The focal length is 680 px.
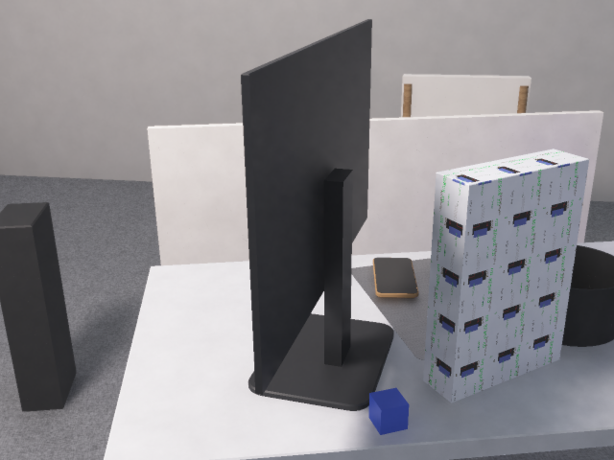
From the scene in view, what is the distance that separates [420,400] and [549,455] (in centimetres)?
109.4

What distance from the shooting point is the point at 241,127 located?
4.746 ft

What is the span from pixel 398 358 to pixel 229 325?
274mm

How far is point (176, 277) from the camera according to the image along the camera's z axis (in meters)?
1.25

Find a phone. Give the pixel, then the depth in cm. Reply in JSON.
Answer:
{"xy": [394, 278], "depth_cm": 121.3}

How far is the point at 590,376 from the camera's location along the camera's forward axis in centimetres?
94.3

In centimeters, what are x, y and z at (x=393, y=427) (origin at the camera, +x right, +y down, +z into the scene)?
(10.6, 24.1, 83.5)

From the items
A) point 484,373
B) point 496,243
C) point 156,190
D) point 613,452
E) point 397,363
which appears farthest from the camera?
point 613,452

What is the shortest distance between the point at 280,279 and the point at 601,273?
24.83 inches

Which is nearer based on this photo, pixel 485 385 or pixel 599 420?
pixel 599 420

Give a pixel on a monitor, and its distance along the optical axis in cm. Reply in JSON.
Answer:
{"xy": [310, 221], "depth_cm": 82.1}

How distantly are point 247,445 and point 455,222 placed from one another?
0.36m

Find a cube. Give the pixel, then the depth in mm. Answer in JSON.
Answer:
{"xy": [389, 411], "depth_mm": 823}

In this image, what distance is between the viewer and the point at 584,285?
113.4 cm

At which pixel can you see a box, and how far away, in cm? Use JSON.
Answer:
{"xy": [501, 268], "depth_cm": 85.2}

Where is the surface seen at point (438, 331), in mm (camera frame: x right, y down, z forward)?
(170, 130, 882)

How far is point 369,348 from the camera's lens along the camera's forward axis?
3.271ft

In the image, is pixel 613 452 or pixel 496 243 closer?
pixel 496 243

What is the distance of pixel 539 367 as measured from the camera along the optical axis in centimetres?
96.2

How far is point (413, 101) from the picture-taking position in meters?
2.34

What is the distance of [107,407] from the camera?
6.608 ft
